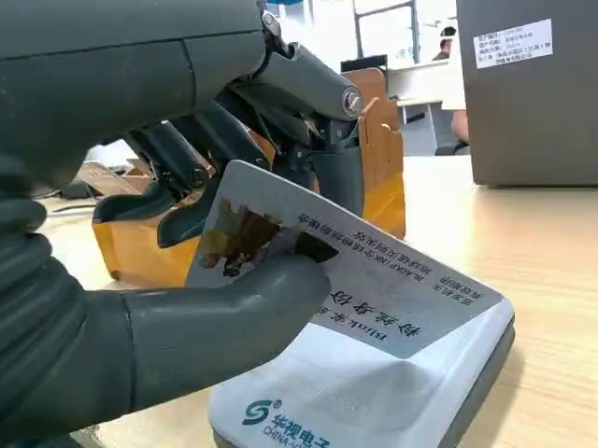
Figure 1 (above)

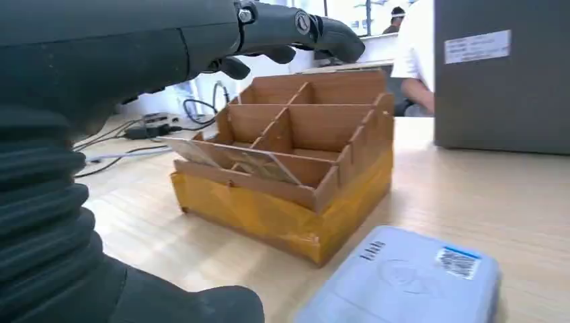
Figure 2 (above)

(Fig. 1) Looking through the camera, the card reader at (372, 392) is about 141 mm away.
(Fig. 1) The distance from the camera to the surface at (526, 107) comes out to 355 mm.
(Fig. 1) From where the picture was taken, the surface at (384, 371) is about 150 mm away.
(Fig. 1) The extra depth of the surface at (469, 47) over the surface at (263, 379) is 203 mm.
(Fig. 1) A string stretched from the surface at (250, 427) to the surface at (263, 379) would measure 23 mm.
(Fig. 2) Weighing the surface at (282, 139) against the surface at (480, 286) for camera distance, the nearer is the surface at (480, 286).
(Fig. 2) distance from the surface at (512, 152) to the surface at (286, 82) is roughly 310 mm
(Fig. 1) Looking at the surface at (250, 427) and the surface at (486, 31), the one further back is the surface at (486, 31).
